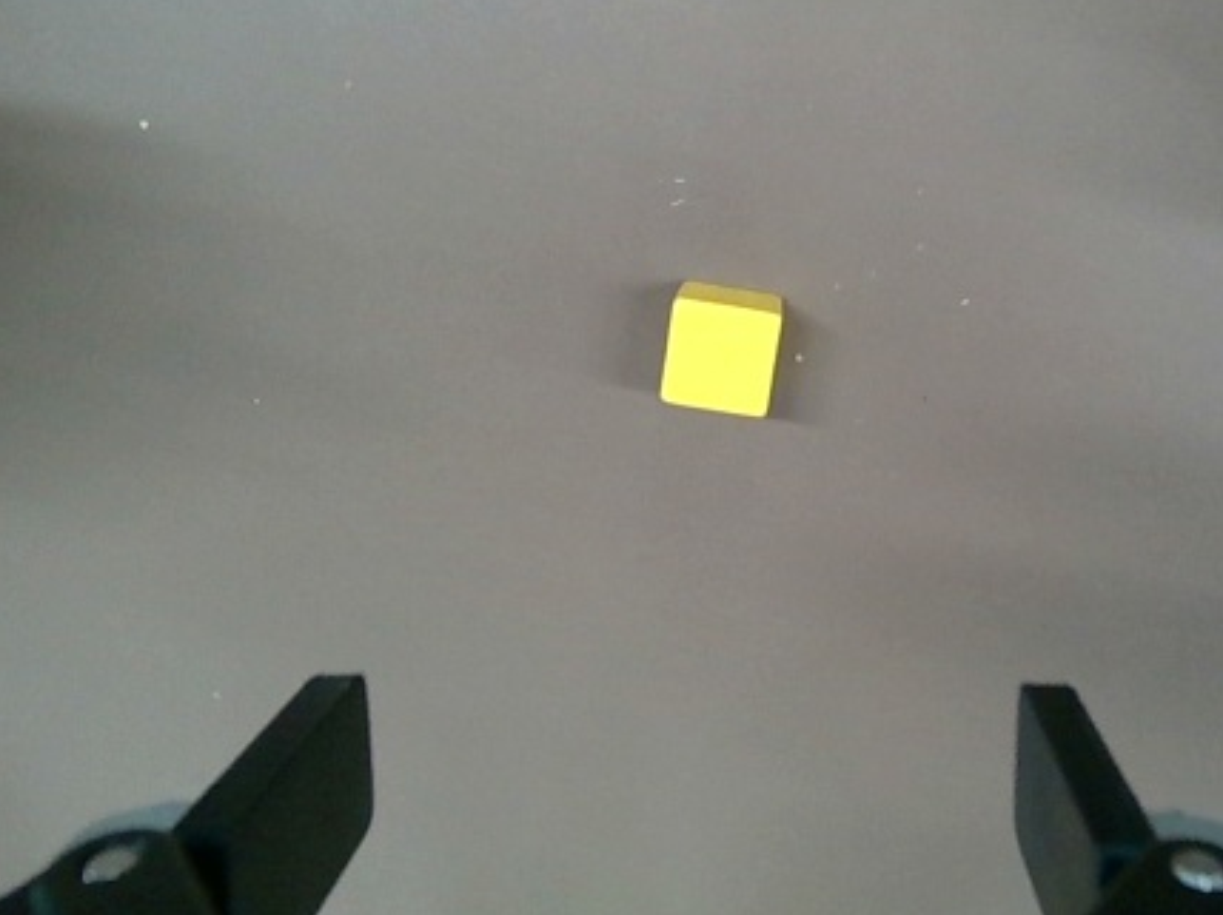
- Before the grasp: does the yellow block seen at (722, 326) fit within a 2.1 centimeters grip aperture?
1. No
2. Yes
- 1.
